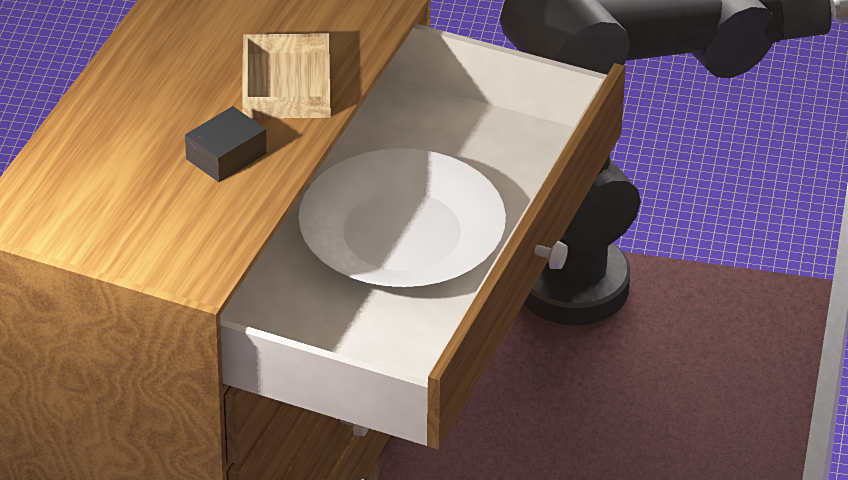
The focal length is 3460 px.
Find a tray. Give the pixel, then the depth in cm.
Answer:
(286, 76), 343.5 cm

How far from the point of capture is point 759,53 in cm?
398.1

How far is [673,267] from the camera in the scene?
4.017 metres

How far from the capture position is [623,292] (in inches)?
155.35

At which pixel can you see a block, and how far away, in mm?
[225,144], 3314 mm

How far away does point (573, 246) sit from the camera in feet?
12.650

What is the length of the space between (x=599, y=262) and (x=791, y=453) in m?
0.318

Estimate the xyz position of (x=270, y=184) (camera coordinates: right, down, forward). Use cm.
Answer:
(-14.7, -5.3, 331.9)

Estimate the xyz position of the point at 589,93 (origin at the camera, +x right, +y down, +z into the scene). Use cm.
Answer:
(16.7, -14.8, 350.4)

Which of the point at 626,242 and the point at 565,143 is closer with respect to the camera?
the point at 565,143

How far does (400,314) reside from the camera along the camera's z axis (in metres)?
3.333

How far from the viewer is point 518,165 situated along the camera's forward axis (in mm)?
3497

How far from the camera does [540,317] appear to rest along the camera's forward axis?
395.2 centimetres

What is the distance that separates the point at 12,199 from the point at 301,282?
0.958 feet

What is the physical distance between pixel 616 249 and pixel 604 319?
3.60 inches

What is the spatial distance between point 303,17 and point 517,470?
58.9cm

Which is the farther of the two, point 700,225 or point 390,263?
point 700,225

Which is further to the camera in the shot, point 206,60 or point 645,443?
point 645,443

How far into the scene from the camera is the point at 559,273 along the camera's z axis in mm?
3927
